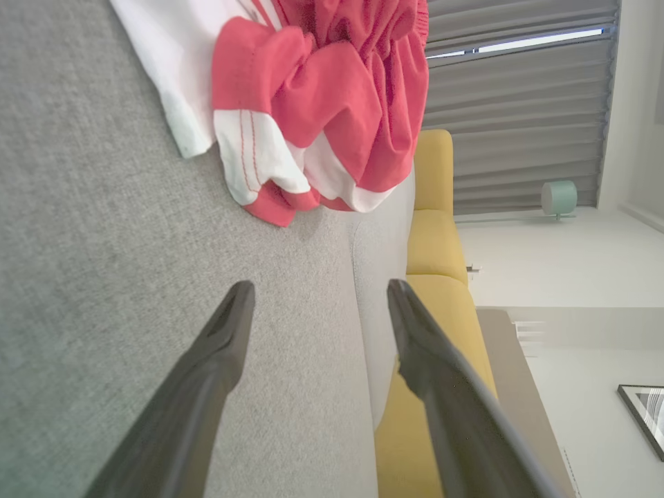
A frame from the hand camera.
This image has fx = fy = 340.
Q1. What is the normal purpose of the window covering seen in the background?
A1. It is normally used to block or regulate the light entering through a window and to provide privacy.

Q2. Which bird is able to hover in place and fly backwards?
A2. The hummingbird

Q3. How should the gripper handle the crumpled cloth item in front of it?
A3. It should pinch a raised fold of the fabric gently and lift slowly, so that the cloth is neither snagged nor stretched.

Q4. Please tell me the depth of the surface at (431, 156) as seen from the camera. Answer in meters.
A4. Roughly 2.71 metres.

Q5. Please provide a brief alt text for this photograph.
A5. A red and white garment lies on a grey fabric surface in front of a robotic gripper, with yellow upholstered furniture in the background.

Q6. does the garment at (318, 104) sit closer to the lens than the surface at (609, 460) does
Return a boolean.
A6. True

